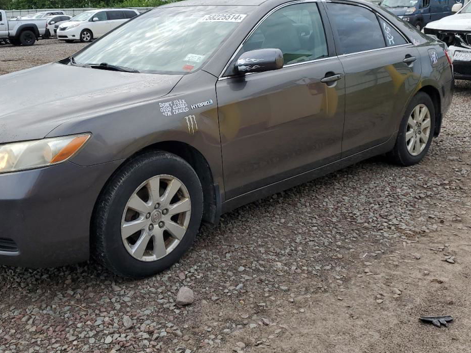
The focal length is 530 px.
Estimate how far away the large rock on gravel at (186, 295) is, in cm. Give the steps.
Edges: (184, 286), (184, 306)
True size ~ 10.5 cm
Size in pixels = 306 - 286 = 20 px
Distance = focal length * true size / size in pixels = 530 * 10.5 / 20 = 278.2 cm
